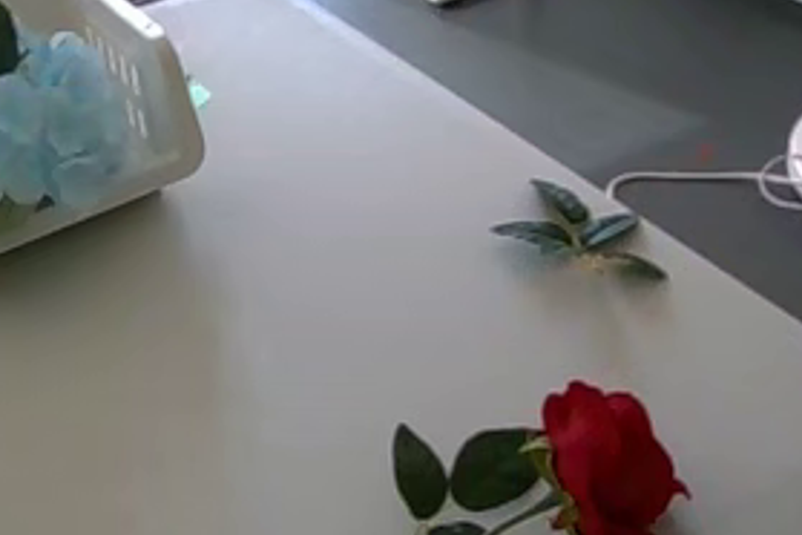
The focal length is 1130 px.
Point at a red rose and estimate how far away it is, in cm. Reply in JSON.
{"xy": [613, 461], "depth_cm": 56.8}
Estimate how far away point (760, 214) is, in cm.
210.0
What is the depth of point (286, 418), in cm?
70.0
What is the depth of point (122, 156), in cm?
86.2
